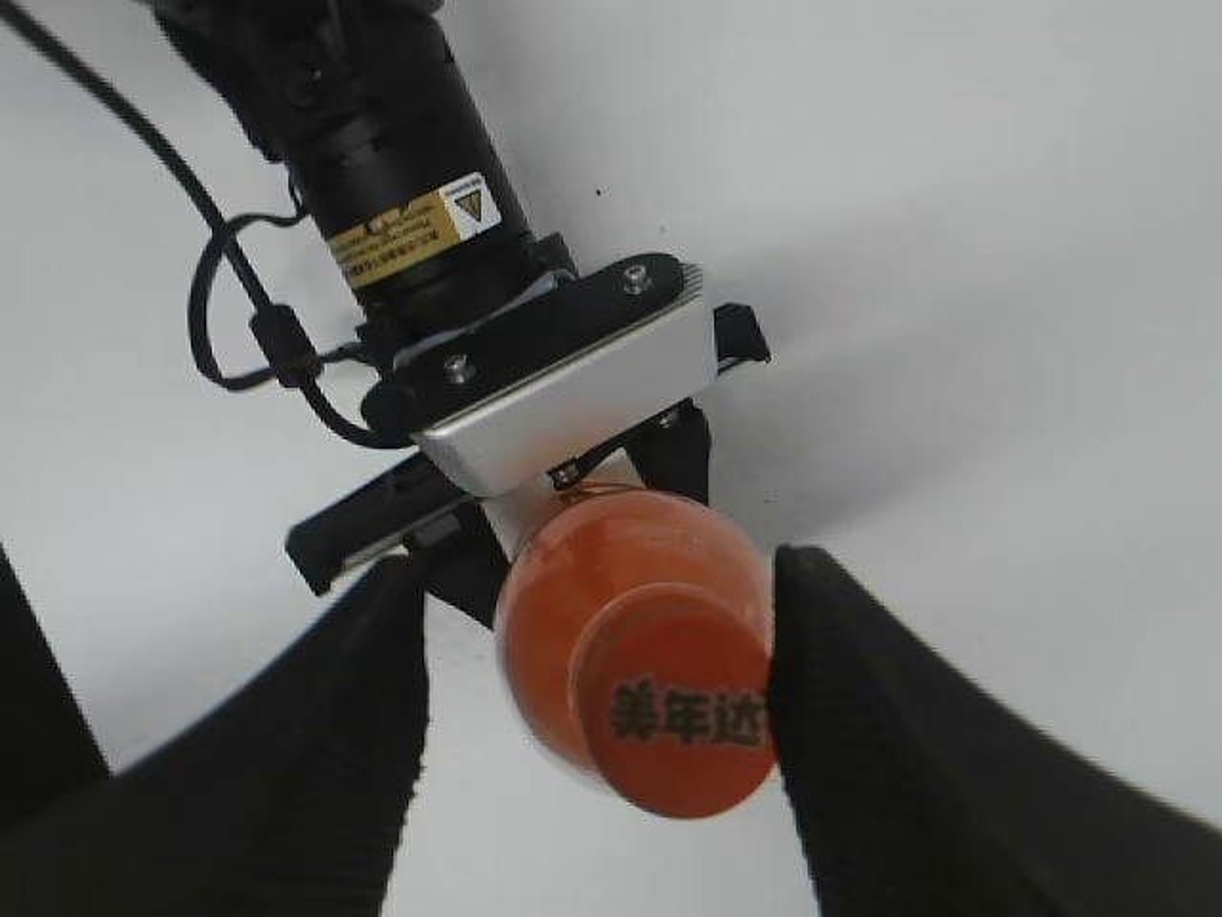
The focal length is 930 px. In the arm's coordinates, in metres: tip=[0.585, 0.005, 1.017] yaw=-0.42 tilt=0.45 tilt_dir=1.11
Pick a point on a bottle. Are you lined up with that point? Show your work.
Bottle: pixel (634, 610)
Spot straight below the gripper: (603, 609)
Gap right in the image ≈ 0.005 m
Gap up in the image ≈ -0.001 m
Image right, in the arm's axes = (cos(yaw), sin(yaw)) = (cos(-0.42), sin(-0.42)) = (0.913, -0.408)
Image up, in the arm's axes = (-sin(yaw), cos(yaw)) = (0.408, 0.913)
Move = gap right × image right + gap up × image up = 0.005 × (0.913, -0.408) + (-0.001) × (0.408, 0.913) = (0.004, -0.003) m
Target = tip + move = (0.585, 0.005) + (0.004, -0.003) = (0.589, 0.002) m
Length of the move = √(0.004² + (-0.003)²) = 0.005 m
Lined up (within 0.02 m)? 0.005 < 0.02, so yes
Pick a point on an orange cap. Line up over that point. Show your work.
Orange cap: pixel (673, 677)
Spot straight below the gripper: (603, 609)
Gap right in the image ≈ 0.009 m
Gap up in the image ≈ -0.009 m
Image right, in the arm's axes = (cos(yaw), sin(yaw)) = (cos(-0.42), sin(-0.42)) = (0.913, -0.408)
Image up, in the arm's axes = (-sin(yaw), cos(yaw)) = (0.408, 0.913)
Move = gap right × image right + gap up × image up = 0.009 × (0.913, -0.408) + (-0.009) × (0.408, 0.913) = (0.005, -0.012) m
Target = tip + move = (0.585, 0.005) + (0.005, -0.012) = (0.590, -0.007) m
Length of the move = √(0.005² + (-0.012)²) = 0.013 m
Lined up before moving (within 0.02 m)? 0.013 < 0.02, so yes
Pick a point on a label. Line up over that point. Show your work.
Label: pixel (461, 211)
Spot straight below the gripper: (603, 609)
Gap right in the image ≈ -0.033 m
Gap up in the image ≈ 0.086 m
Image right, in the arm's axes = (cos(yaw), sin(yaw)) = (cos(-0.42), sin(-0.42)) = (0.913, -0.408)
Image up, in the arm's axes = (-sin(yaw), cos(yaw)) = (0.408, 0.913)
Move = gap right × image right + gap up × image up = -0.033 × (0.913, -0.408) + 0.086 × (0.408, 0.913) = (0.005, 0.092) m
Target = tip + move = (0.585, 0.005) + (0.005, 0.092) = (0.590, 0.097) m
Length of the move = √(0.005² + 0.092²) = 0.092 m
Lined up before moving (within 0.02 m)? 0.092 ≥ 0.02, so no
